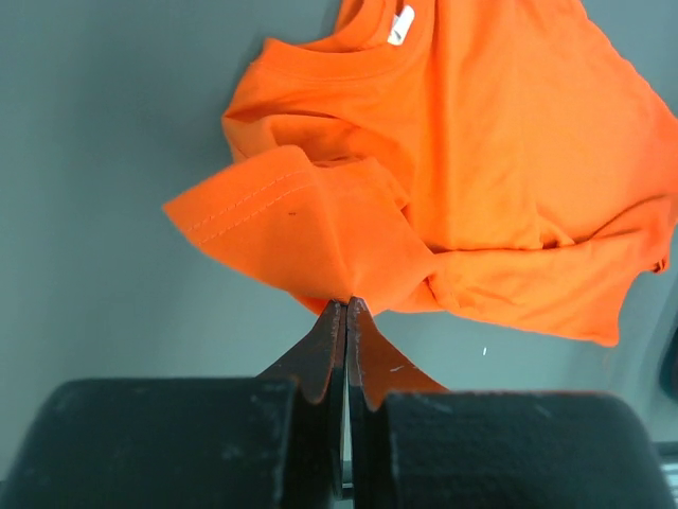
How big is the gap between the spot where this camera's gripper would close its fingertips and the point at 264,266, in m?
0.035

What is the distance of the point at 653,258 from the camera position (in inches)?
19.30

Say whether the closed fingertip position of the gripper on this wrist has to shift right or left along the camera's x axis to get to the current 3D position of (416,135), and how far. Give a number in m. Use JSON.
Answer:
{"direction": "right", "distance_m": 0.056}

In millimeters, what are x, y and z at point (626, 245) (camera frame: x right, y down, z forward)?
(324, -11, 470)

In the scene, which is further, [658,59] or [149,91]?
[658,59]

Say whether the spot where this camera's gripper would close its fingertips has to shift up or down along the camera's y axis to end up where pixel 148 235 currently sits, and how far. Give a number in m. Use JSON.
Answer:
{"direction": "up", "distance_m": 0.032}

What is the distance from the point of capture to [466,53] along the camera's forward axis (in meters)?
0.325

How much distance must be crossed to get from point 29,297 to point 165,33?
0.183 metres

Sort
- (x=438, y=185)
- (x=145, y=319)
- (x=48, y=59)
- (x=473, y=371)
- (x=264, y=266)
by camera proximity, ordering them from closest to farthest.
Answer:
(x=264, y=266), (x=48, y=59), (x=145, y=319), (x=438, y=185), (x=473, y=371)

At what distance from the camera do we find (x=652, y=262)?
1.614 feet

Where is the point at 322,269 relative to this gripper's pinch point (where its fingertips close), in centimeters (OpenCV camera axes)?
(-0.9, -1.4, 0.3)

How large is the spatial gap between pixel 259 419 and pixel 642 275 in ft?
1.979

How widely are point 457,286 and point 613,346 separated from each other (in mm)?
274

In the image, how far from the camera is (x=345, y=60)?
0.283 m

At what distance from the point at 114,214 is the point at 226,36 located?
0.442ft

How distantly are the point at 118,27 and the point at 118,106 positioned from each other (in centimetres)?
4.5

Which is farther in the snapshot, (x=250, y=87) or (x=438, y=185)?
(x=438, y=185)

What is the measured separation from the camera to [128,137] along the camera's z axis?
0.255 metres

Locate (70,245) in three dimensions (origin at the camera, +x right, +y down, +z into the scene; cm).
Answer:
(-17.1, -0.6, 25.6)

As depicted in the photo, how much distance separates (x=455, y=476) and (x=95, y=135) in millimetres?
284

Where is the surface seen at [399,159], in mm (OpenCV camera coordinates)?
(43, -74, 319)

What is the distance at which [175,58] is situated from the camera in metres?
0.255

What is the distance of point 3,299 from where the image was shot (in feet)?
0.816

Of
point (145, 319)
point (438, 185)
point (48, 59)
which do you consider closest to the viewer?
point (48, 59)

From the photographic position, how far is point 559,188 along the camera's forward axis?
413 millimetres

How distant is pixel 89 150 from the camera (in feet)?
0.815
